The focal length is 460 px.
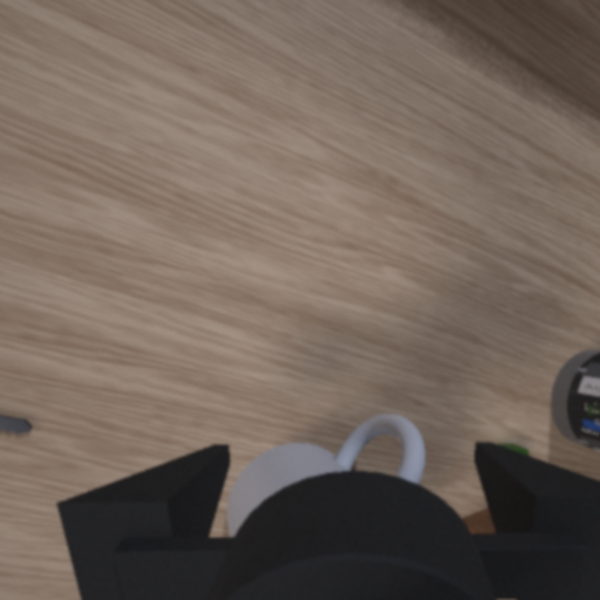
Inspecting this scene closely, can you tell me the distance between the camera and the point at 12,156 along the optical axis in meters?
0.236

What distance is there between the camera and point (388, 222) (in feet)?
0.897

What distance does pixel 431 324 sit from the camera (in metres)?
0.277

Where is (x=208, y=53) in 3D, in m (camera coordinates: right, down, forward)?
(-0.043, -0.121, 0.257)

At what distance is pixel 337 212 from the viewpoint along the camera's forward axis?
26.7 cm

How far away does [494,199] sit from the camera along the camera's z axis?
0.950 ft

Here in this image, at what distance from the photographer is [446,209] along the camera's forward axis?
0.925ft

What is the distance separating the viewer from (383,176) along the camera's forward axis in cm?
27.4

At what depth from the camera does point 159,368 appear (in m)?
0.243

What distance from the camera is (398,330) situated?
0.272 m

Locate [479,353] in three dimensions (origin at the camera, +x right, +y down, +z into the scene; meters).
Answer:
(0.117, 0.035, 0.283)
